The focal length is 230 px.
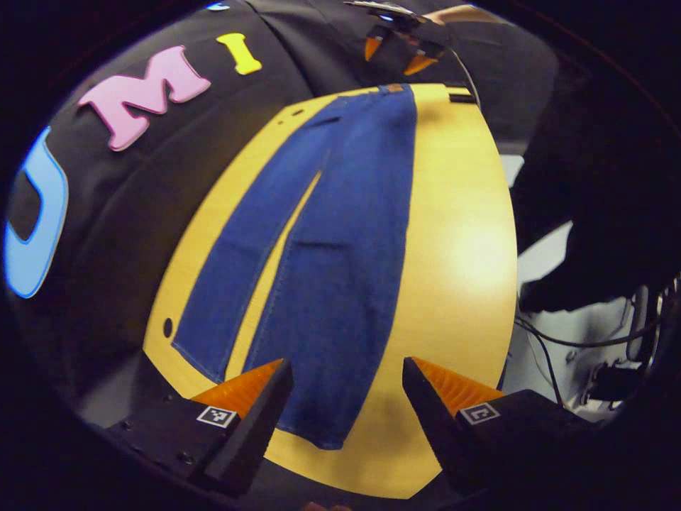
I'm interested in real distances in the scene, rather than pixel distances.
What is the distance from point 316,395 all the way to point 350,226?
238mm

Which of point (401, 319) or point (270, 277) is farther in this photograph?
point (270, 277)

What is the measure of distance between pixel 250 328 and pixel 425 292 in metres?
0.229

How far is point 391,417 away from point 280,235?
310 mm

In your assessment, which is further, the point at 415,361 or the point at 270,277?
the point at 270,277

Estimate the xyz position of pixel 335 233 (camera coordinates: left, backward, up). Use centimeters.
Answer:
(0.6, -29.8, 3.4)

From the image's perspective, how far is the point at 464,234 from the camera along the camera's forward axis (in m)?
0.241

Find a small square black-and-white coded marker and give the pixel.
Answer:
[217, 416]

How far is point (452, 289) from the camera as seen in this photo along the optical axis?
0.216m

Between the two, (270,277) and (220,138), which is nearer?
(270,277)

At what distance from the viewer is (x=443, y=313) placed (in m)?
0.208

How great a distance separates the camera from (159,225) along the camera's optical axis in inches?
16.19

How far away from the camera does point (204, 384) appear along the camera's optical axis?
260 mm

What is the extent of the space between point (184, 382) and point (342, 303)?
34.6 cm

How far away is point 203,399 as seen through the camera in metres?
0.072

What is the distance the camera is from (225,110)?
471 mm

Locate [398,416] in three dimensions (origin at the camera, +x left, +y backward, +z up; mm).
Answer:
(-57, -166, -182)

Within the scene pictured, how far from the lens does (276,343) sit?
0.249 meters
